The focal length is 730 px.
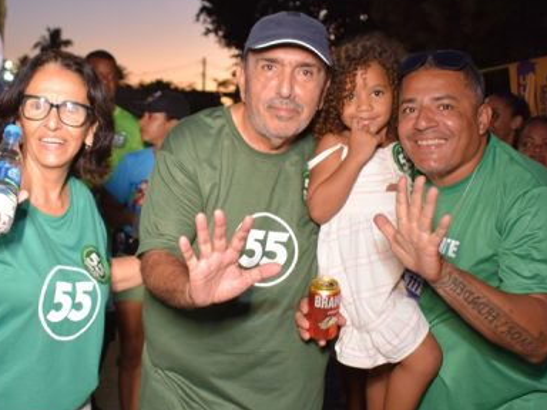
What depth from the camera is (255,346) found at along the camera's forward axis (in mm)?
2580

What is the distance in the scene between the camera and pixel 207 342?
2559mm

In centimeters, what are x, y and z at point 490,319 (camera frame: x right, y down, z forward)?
(67, 36, 232)

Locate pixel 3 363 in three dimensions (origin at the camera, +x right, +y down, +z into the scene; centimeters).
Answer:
(-86, 51, 224)

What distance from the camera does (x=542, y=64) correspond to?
28.8ft

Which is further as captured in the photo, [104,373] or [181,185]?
[104,373]

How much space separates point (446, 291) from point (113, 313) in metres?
3.56

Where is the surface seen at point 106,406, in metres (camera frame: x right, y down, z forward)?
(-1.32, 1.60, 5.62)

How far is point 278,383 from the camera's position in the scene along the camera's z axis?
2.62 m

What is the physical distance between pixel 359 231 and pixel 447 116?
1.64 ft

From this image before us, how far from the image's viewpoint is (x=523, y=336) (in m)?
2.34

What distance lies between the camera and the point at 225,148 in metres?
2.58

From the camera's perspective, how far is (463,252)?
8.55 ft

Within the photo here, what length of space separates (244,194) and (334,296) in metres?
0.48

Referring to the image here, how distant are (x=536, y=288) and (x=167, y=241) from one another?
1.22 meters

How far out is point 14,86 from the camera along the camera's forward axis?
248 cm

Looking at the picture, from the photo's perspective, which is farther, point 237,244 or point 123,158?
point 123,158

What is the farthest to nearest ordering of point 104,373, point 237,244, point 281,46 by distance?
point 104,373 → point 281,46 → point 237,244

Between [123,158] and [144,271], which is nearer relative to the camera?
[144,271]

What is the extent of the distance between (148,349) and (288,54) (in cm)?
119

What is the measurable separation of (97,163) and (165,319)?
0.69 metres

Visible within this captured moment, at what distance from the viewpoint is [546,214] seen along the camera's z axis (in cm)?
248

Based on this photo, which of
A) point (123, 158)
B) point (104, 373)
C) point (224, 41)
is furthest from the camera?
point (224, 41)
